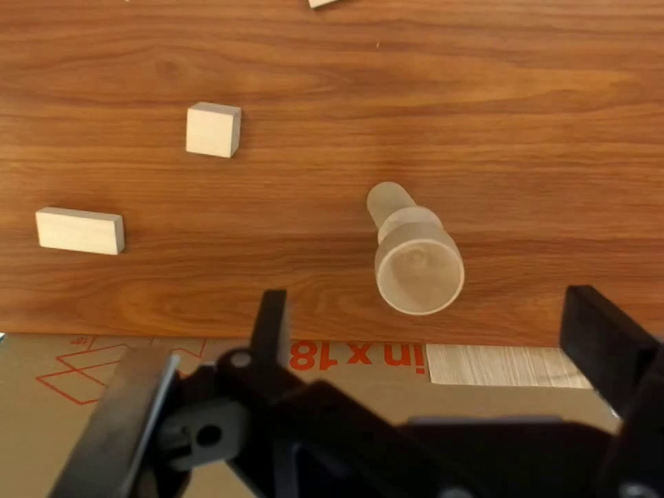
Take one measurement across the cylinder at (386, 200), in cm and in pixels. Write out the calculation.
Actual span ≈ 3.0 cm
Opposite edges: (369, 211), (405, 190)
Span in pixels = √((405 - 369)² + (211 - 190)²) = 42 px
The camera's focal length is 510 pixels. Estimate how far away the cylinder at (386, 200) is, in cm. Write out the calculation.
Distance = focal length × actual span / span in pixels = 510 × 3.0 / 42 = 36.4 cm
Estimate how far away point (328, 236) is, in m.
0.400
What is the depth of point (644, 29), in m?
0.327
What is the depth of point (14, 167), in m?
0.387
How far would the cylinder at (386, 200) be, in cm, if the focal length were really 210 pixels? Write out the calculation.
Distance = focal length × actual span / span in pixels = 210 × 3.0 / 42 = 15.0 cm
